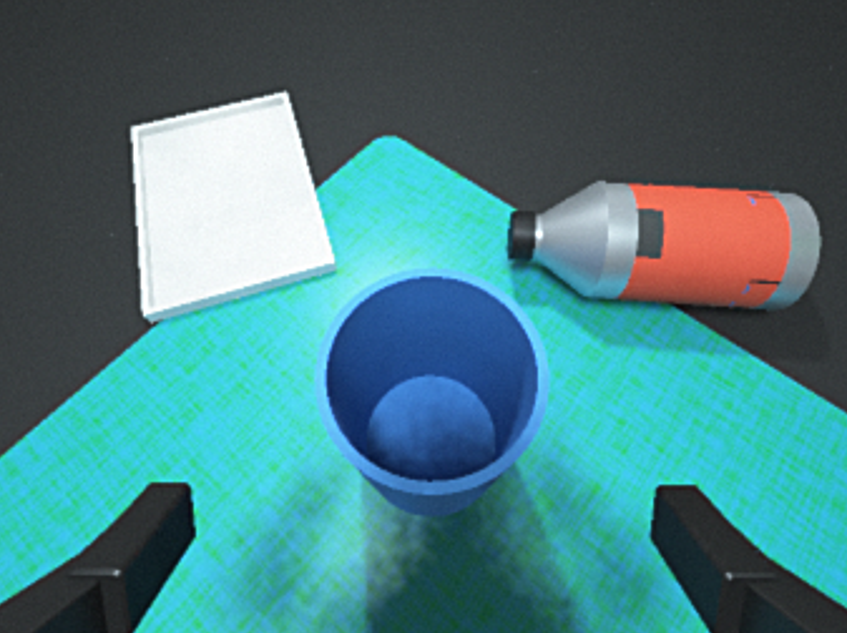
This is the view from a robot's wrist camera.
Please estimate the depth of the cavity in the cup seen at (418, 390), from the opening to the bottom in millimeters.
118
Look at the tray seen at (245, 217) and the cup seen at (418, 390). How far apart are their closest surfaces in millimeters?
87
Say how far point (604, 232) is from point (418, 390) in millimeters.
136
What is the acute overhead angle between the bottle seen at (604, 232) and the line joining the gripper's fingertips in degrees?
5
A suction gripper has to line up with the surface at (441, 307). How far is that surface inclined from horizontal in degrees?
90
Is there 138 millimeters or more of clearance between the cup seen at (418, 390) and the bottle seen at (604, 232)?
No.
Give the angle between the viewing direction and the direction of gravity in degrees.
25
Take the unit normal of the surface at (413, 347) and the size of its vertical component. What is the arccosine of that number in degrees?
90
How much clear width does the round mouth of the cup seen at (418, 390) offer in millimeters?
72
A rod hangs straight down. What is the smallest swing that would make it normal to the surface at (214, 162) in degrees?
0
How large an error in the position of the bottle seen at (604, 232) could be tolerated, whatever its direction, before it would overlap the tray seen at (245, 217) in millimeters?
111
